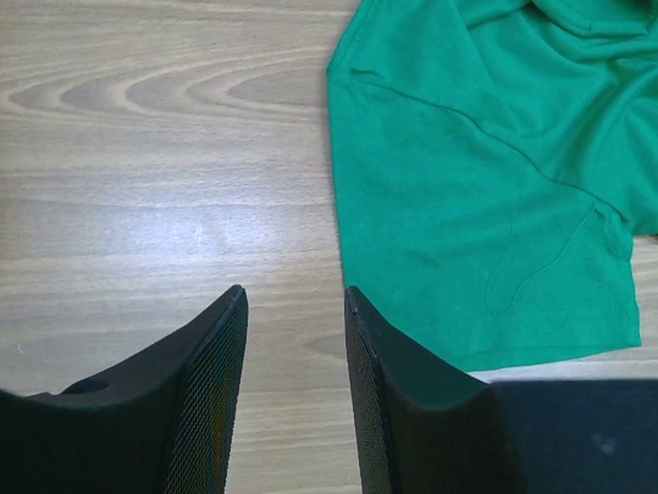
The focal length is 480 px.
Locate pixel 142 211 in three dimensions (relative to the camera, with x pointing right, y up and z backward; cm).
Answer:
(-10.3, 2.0, -25.9)

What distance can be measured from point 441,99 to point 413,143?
3.0 cm

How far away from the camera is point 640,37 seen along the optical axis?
0.286 metres

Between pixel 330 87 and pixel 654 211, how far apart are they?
0.670 ft

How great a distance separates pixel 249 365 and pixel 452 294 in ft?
0.396

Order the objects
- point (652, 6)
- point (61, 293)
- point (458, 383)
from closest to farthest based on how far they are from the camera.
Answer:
point (458, 383), point (61, 293), point (652, 6)

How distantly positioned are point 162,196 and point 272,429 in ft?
0.466

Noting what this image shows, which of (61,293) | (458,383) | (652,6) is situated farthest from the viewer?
(652,6)

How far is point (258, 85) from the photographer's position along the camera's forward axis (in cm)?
26.8

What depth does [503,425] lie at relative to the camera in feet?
0.114

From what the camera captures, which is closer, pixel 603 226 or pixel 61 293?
pixel 61 293

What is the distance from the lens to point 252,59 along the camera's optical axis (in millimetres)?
268

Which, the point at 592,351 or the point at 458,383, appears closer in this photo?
the point at 458,383

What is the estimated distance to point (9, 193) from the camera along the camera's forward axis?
0.826 feet

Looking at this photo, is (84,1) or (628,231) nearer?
(84,1)

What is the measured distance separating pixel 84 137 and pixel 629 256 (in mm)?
320

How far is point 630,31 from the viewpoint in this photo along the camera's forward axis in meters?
0.280

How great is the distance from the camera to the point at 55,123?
25.6 cm

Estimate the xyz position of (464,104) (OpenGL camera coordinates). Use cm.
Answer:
(7.8, 8.2, -27.5)

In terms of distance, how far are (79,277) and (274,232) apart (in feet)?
0.355

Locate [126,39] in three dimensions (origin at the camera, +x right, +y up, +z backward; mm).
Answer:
(-114, 117, -261)

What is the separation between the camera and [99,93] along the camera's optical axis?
0.849ft

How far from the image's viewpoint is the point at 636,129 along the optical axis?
0.935 feet
